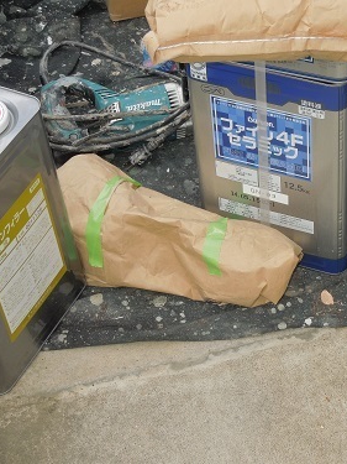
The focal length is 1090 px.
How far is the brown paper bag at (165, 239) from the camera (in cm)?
164.1
